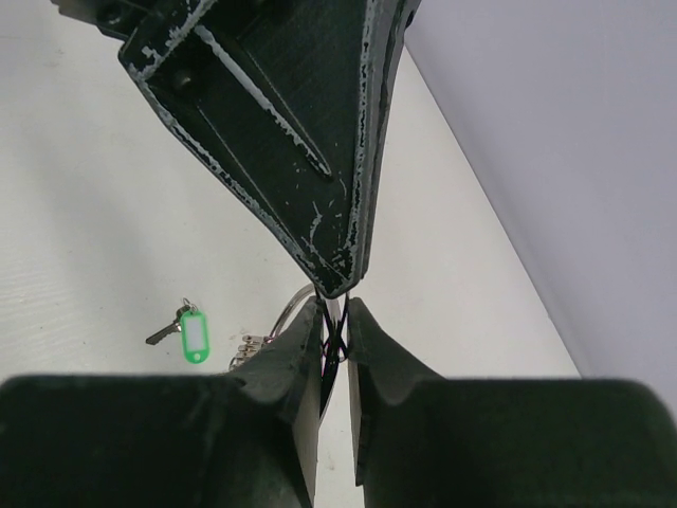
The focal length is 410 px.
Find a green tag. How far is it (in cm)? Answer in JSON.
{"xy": [194, 322], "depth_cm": 37.3}
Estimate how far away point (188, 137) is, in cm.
10.6
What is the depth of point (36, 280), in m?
0.324
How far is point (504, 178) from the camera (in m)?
0.712
